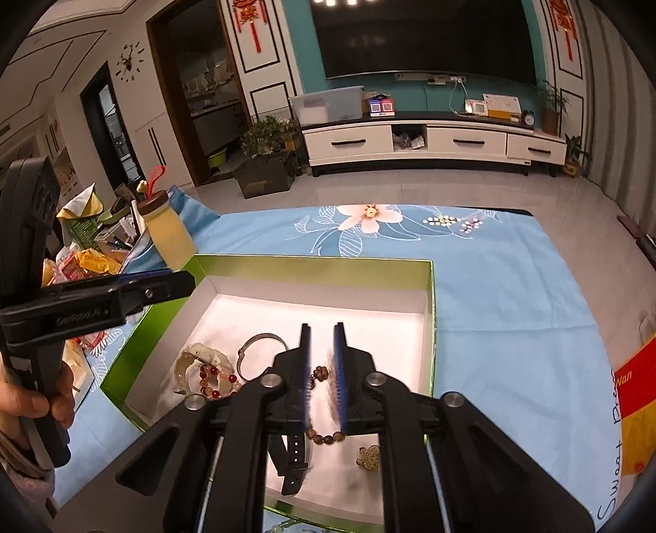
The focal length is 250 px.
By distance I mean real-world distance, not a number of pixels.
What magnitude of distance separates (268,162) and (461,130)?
134.6cm

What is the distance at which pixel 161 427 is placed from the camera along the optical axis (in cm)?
4.4

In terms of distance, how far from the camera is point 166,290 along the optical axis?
0.14 metres

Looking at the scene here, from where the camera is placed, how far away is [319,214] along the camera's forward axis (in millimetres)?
442

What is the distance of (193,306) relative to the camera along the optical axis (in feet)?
0.95

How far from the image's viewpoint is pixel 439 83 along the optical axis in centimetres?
134.8

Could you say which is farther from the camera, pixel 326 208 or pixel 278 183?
pixel 278 183

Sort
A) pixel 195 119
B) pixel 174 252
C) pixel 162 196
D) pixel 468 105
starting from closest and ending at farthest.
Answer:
pixel 162 196 → pixel 174 252 → pixel 468 105 → pixel 195 119

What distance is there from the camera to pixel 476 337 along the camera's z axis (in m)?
0.21

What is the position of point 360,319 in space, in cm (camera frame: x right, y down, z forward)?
(3.8, 5.5, 26.0)

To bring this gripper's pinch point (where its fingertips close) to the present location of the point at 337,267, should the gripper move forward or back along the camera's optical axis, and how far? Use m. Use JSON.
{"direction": "forward", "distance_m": 0.106}

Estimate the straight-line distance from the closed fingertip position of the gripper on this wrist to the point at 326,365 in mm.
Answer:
113

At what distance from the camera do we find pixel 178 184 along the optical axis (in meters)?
2.43

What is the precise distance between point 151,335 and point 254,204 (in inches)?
61.39

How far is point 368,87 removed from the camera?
1.52 m

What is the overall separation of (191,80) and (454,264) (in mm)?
4362

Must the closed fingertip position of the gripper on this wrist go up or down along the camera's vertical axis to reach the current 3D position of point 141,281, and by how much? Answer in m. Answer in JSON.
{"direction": "up", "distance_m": 0.028}

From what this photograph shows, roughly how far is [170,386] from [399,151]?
1.74 meters

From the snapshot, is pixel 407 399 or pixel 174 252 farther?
pixel 174 252

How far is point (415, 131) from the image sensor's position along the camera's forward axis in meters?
1.51

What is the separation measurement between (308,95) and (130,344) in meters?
1.71

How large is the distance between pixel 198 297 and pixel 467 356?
31.8 centimetres

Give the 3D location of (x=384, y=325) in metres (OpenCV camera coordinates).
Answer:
(0.061, 0.060, 0.248)

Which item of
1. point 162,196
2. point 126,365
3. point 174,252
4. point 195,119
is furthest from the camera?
point 195,119

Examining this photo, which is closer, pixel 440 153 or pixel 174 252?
pixel 174 252

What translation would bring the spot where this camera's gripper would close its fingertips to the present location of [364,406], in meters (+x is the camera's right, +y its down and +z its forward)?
(0.011, 0.004, -0.064)

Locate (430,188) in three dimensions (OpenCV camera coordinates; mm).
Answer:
(649, -481, 1402)
